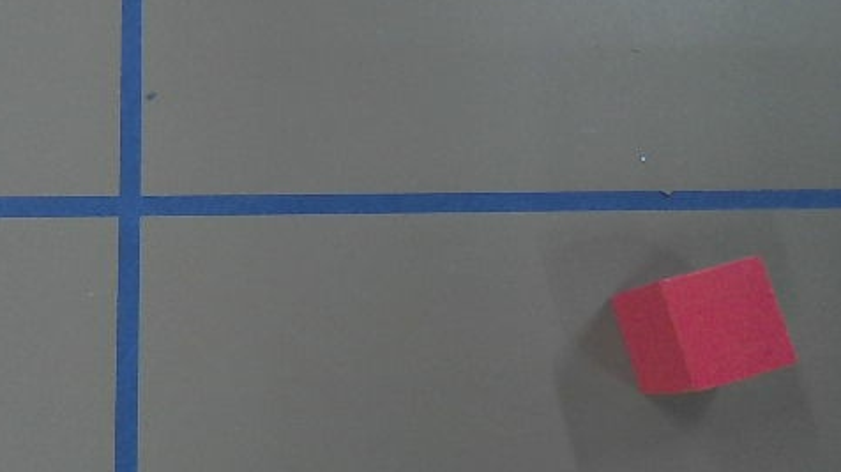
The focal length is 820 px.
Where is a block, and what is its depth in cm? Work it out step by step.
Location: (702, 329)
Edges: (627, 352), (778, 306)
Size in pixels = sqrt((778 - 627)^2 + (352 - 306)^2) = 158 px
Physical size: about 6.9 cm
Distance from the camera = focal length * physical size / size in pixels = 820 * 6.9 / 158 = 35.8 cm
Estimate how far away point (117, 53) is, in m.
0.407
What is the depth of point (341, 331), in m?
0.392
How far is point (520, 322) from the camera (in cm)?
39.9
